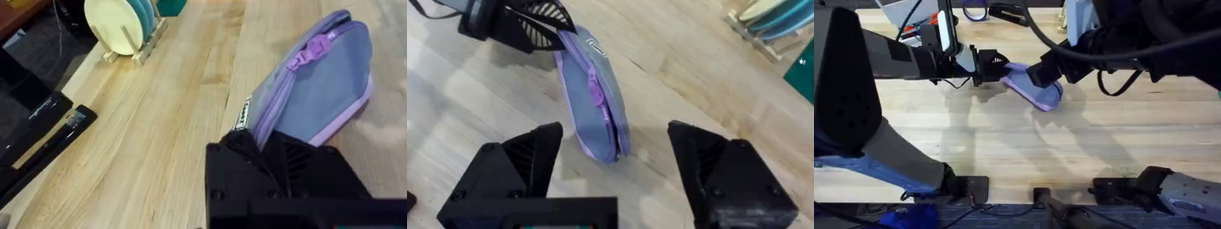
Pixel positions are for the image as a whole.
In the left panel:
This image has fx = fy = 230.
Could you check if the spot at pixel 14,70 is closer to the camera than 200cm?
Yes

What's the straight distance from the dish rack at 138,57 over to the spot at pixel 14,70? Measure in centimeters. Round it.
102

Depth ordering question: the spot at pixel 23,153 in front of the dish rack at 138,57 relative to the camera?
Yes

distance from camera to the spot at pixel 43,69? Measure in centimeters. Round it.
209

